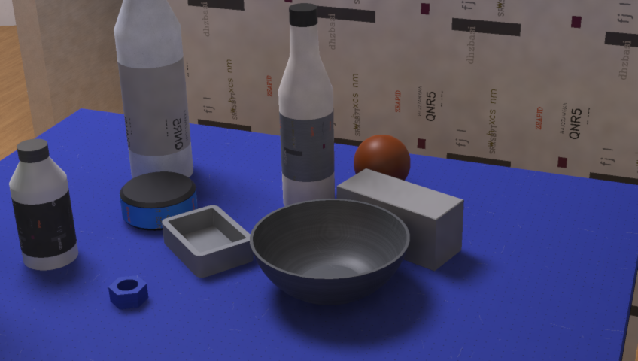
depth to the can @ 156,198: 42 inches
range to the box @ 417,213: 38 inches
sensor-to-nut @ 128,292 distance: 37 inches
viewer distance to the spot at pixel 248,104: 64 inches
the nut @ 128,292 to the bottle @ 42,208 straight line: 5 inches
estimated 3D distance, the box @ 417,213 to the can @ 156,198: 12 inches
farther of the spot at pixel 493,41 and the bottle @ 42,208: the spot at pixel 493,41
